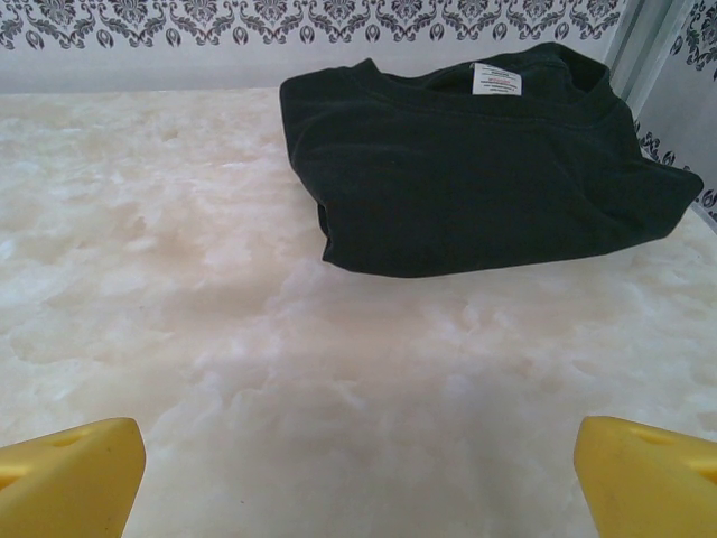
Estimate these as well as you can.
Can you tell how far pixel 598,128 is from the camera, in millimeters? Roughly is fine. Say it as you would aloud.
two hundred sixty-seven millimetres
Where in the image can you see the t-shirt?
482,179
